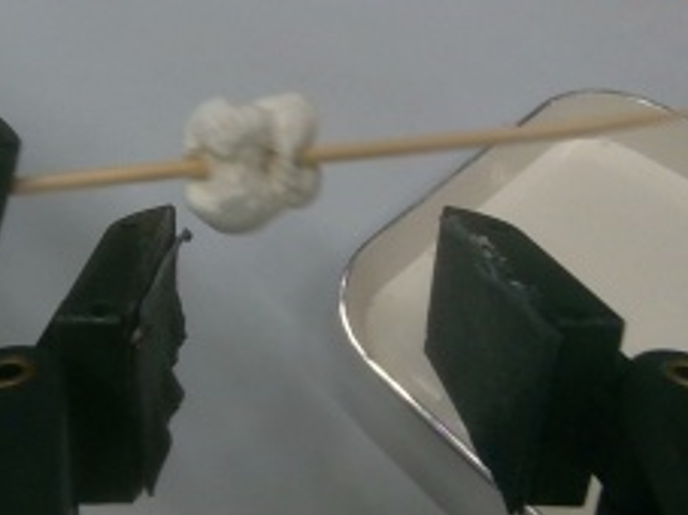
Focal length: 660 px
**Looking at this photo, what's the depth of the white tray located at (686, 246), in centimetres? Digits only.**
23.7

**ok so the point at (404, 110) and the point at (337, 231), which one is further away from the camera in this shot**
point at (404, 110)

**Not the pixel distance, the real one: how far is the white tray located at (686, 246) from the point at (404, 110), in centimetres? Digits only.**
11.0

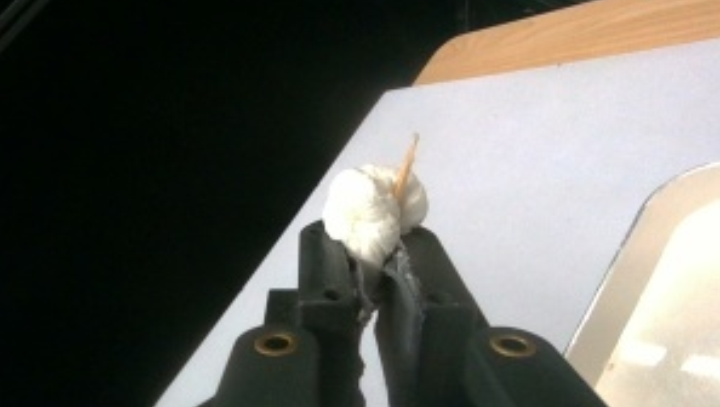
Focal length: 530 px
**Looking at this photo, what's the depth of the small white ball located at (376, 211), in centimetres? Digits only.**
10.4

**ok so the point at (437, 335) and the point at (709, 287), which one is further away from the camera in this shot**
point at (709, 287)

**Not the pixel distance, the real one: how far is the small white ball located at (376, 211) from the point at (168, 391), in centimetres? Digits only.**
41.7

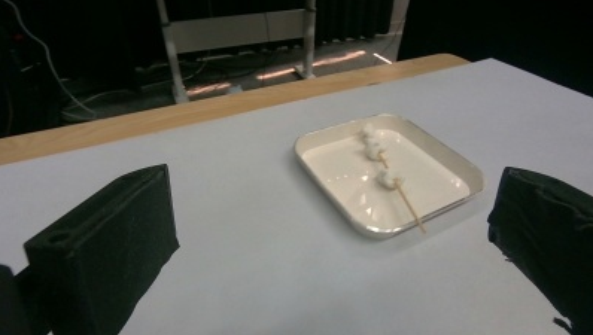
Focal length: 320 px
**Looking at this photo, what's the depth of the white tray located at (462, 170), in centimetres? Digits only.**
32.3

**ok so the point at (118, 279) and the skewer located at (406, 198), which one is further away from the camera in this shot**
skewer located at (406, 198)

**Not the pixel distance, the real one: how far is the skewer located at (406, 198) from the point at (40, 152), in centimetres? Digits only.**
41.3

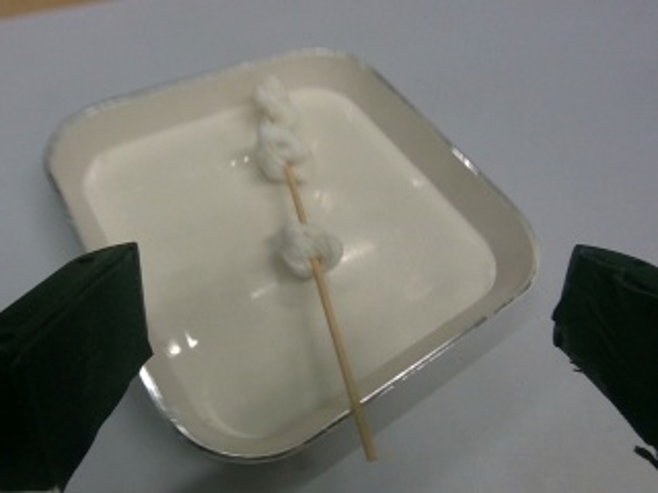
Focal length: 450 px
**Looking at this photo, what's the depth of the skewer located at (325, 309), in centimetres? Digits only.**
15.8

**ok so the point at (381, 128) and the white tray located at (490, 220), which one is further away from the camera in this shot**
point at (381, 128)

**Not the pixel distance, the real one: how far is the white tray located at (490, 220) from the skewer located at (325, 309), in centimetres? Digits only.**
8.2

